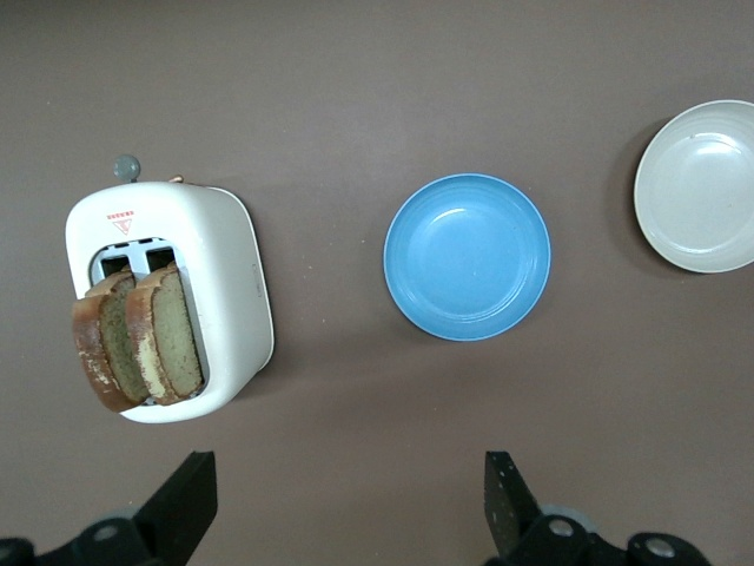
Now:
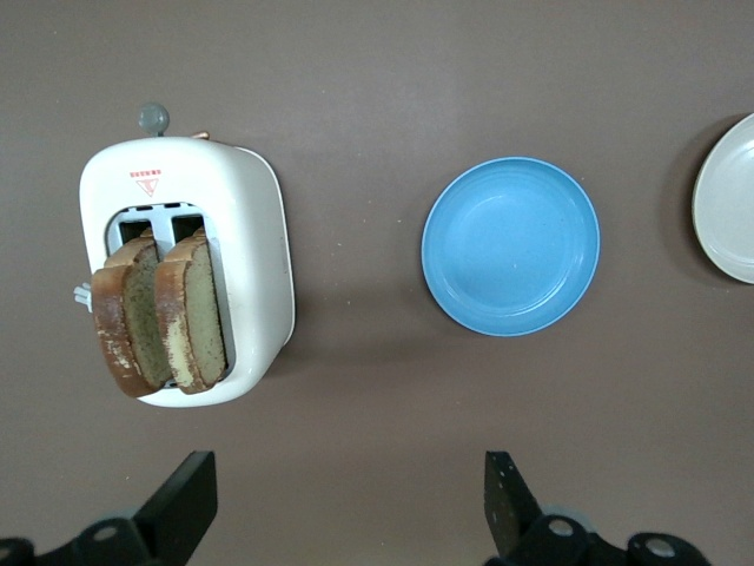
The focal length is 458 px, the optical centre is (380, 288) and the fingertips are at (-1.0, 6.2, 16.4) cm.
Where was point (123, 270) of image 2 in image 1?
[100, 298]
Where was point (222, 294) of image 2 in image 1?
[194, 316]
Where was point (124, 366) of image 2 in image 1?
[103, 382]
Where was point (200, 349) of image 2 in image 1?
[172, 364]
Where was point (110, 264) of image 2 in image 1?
[89, 294]
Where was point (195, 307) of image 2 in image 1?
[165, 327]
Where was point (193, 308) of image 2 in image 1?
[163, 327]
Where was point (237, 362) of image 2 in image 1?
[211, 376]
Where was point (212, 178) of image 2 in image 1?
[178, 215]
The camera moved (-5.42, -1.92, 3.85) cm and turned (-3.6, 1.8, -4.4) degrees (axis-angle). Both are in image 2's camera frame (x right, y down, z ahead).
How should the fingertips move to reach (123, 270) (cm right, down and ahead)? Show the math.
In image 1: (100, 298)
Lens distortion: small
Without the rotation = (100, 298) rotated by (3.6, -1.8, 4.4) degrees = (80, 247)
Disparity in x = 80 - 123 = -43 px
Pixels from centre = 80 - 380 = -300 px
Depth = (focal length * move right - pixels from centre * move ahead) / disparity = (458 * (-5.42) - (-300) * 3.85) / (-43) = (-2482.36 - (-1155)) / (-43) = -1327.36 / (-43) = 30.9 cm
Right of the camera: about -17.5 cm
Down from the camera: about -1.2 cm
Offset = (right, down, depth) - fingertips = (-17.5, -1.2, 30.9) - (-1.0, 6.2, 16.4) = (-16.5, -7.4, 14.5) cm
Between the fingers? no
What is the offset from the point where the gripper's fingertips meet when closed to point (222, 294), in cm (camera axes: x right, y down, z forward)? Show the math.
In image 1: (194, 316)
Lens distortion: small
Without the rotation = (194, 316) rotated by (3.6, -1.8, 4.4) degrees = (177, 272)
Disparity in x = 177 - 222 = -45 px
Pixels from centre = 177 - 380 = -203 px
Depth = (focal length * move right - pixels from centre * move ahead) / disparity = (458 * (-5.42) - (-203) * 3.85) / (-45) = (-2482.36 - (-781.55)) / (-45) = -1700.81 / (-45) = 37.8 cm
Right of the camera: about -13.2 cm
Down from the camera: about 0.5 cm
Offset = (right, down, depth) - fingertips = (-13.2, 0.5, 37.8) - (-1.0, 6.2, 16.4) = (-12.2, -5.7, 21.4) cm
Between the fingers? no
